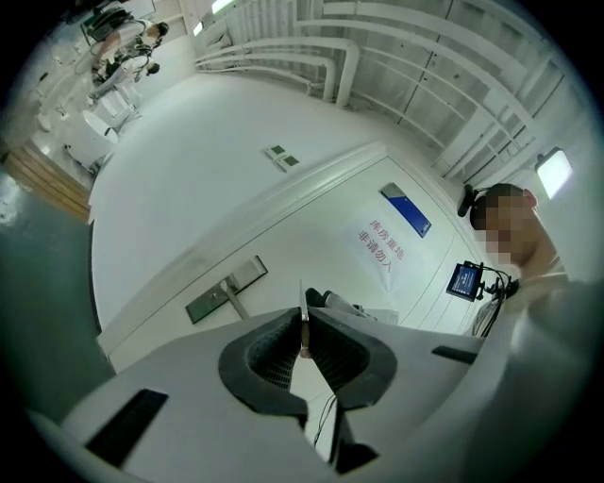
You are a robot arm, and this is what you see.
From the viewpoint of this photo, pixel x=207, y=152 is 65.9 centimetres away.
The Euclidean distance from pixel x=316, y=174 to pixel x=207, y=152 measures 65.2 centimetres.
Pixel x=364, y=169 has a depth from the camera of 62.7 centimetres.
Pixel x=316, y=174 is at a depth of 56.9 centimetres.
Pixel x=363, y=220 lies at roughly 52.8 centimetres from the camera.
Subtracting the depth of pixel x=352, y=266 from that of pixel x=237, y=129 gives 26.1 centimetres.
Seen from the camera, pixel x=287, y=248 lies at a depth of 48.7 centimetres.
